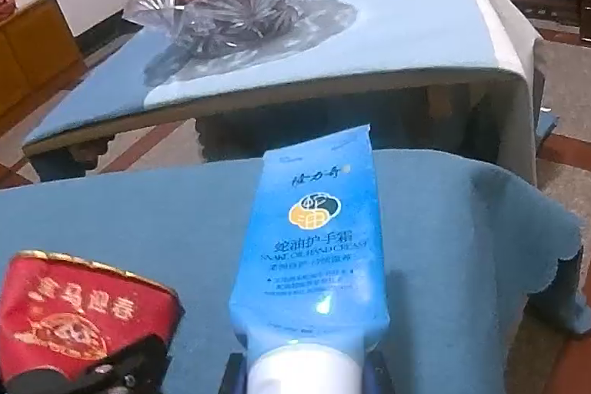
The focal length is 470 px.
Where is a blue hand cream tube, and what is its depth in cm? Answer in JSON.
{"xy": [310, 312], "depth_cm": 12.5}
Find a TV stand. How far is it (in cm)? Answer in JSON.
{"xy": [6, 69], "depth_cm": 222.0}
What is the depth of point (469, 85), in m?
0.368
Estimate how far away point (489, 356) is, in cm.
19.8
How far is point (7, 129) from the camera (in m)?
2.309
